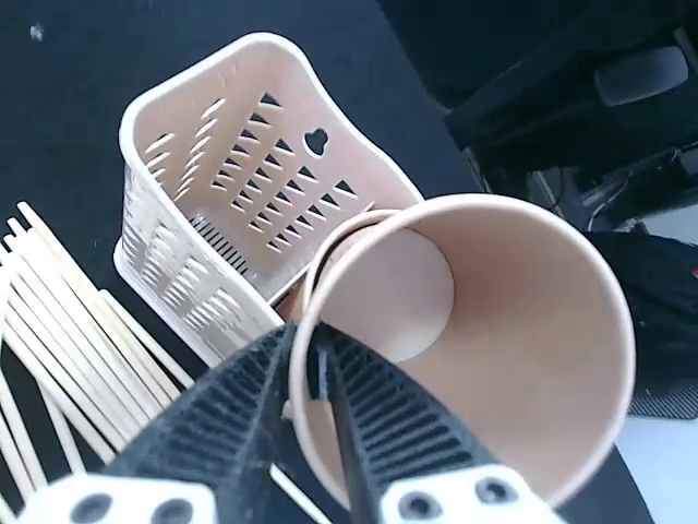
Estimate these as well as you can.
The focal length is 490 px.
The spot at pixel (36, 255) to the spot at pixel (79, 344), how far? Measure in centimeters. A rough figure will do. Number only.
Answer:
5
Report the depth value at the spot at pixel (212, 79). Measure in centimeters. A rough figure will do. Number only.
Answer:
19
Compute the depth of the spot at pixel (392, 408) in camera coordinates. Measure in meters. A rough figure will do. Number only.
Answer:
0.10
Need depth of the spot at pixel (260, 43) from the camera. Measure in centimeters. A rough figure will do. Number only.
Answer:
19
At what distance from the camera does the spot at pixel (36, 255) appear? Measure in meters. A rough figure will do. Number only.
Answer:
0.26
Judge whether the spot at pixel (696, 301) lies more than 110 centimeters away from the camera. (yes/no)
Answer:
No
